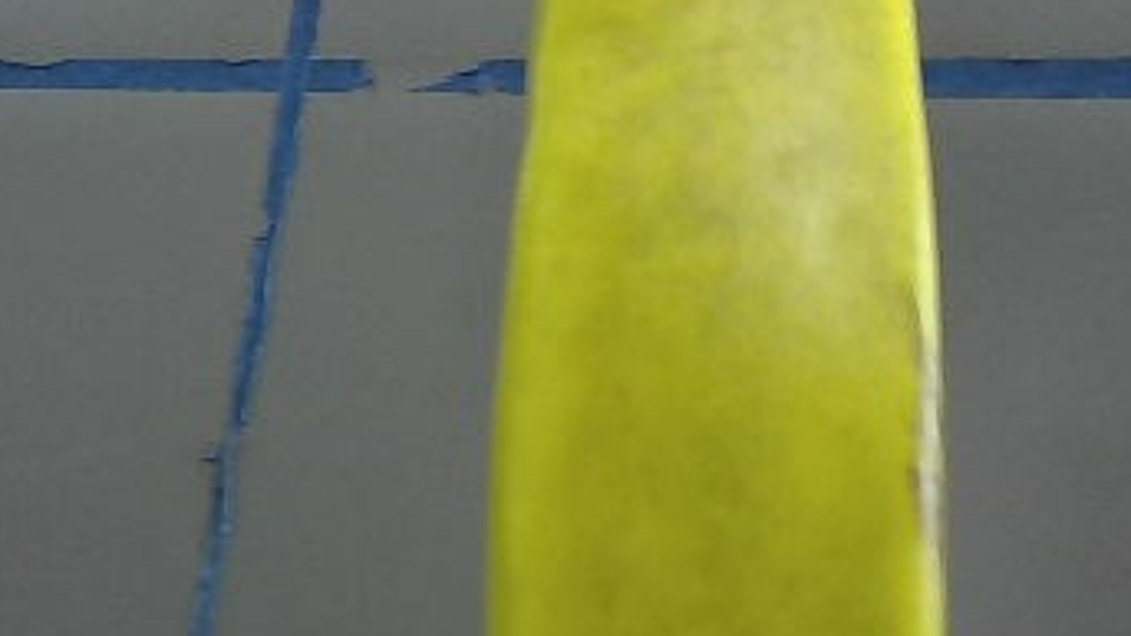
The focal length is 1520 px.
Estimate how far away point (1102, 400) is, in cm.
34.2
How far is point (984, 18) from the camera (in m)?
0.372
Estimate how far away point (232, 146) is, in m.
0.447
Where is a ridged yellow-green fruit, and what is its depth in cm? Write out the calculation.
Location: (713, 495)
Edges: (507, 336), (939, 329)
Size in pixels = √((939 - 507)² + (336 - 329)²) = 432 px
Physical size ≈ 3.7 cm
Depth = focal length · physical size / size in pixels = 1520 · 3.7 / 432 = 13.0 cm
